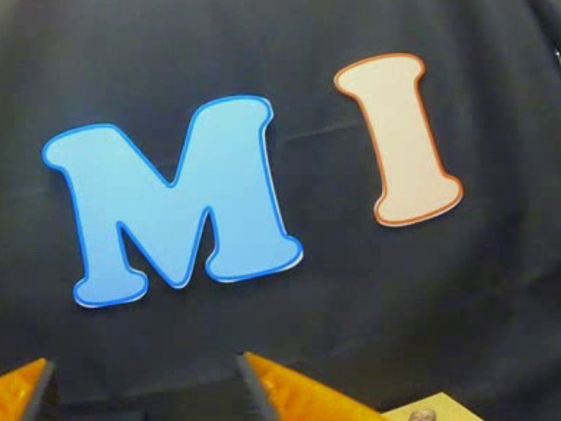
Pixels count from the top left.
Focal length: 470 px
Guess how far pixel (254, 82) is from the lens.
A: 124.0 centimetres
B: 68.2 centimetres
B
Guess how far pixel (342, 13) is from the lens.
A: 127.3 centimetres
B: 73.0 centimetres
B
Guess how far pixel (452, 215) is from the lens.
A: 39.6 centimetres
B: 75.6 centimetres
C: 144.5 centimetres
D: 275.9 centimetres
B
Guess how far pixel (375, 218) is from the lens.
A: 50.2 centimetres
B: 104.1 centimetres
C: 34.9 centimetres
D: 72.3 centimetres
D
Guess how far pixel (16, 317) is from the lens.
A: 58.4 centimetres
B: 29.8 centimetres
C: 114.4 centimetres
A
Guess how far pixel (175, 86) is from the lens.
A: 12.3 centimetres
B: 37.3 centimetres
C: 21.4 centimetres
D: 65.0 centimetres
D
